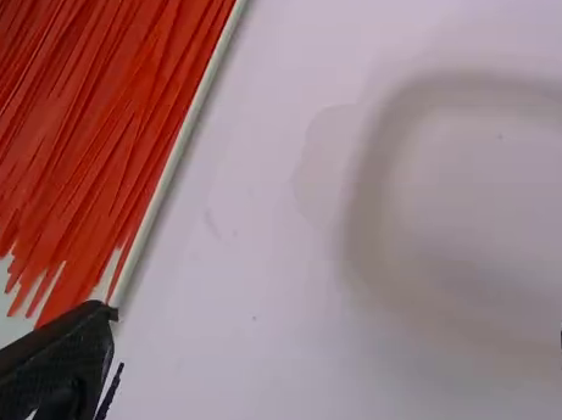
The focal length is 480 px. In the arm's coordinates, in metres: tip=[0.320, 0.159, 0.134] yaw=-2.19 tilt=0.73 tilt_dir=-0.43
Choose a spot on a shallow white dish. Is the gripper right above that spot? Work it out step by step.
Shallow white dish: pixel (519, 206)
Spot straight below the gripper: (394, 295)
Offset right in the image ≈ 0.068 m
Offset up in the image ≈ 0.046 m
Image right, in the arm's axes = (cos(yaw), sin(yaw)) = (cos(-2.19), sin(-2.19)) = (-0.580, -0.814)
Image up, in the arm's axes = (-sin(yaw), cos(yaw)) = (0.814, -0.580)
Move = offset right · image right + offset up · image up = 0.068 · (-0.580, -0.814) + 0.046 · (0.814, -0.580) = (-0.002, -0.082) m
Goal = tip + move = (0.320, 0.159) + (-0.002, -0.082) = (0.318, 0.077) m
Distance to move = √((-0.002)² + (-0.082)²) = 0.082 m
Lined up (within 0.02 m)? 0.082 ≥ 0.02, so no
